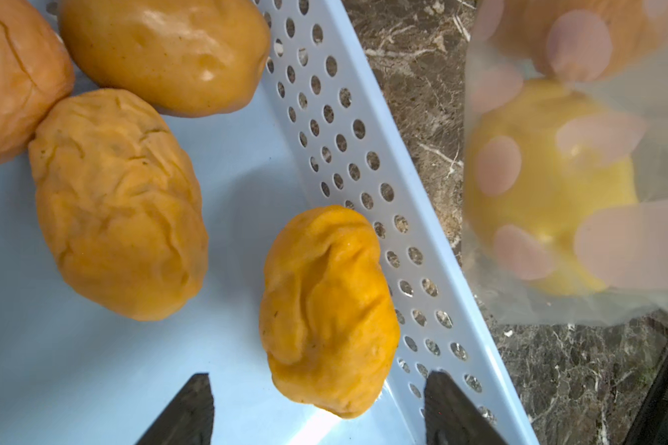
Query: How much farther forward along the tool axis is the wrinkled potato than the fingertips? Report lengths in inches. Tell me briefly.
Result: Close to 1.6 inches.
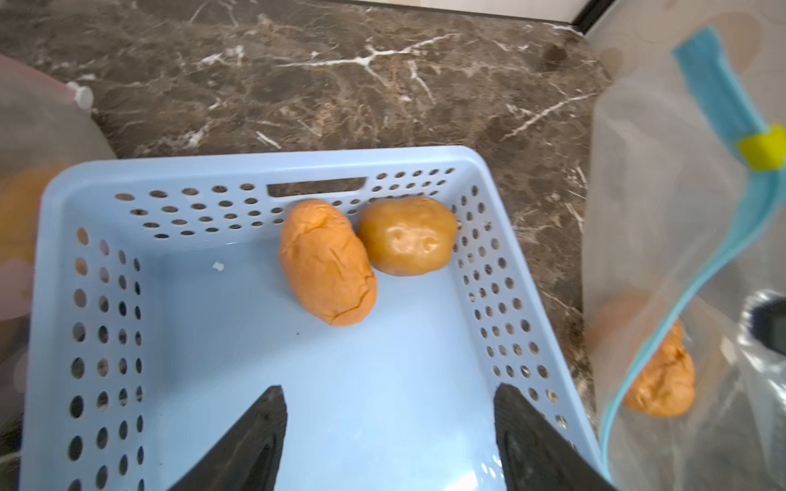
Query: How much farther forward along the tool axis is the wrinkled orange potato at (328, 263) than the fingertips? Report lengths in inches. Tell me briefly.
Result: Close to 3.6 inches.
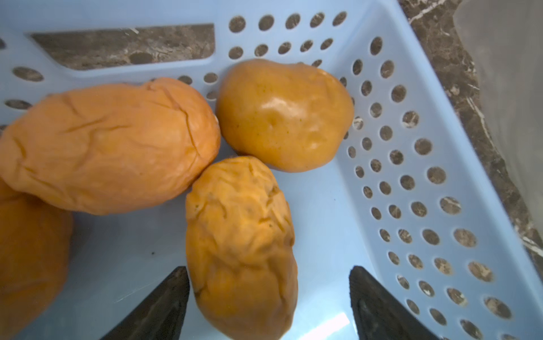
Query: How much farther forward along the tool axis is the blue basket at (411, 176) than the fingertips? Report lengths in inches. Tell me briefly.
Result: Close to 1.1 inches.
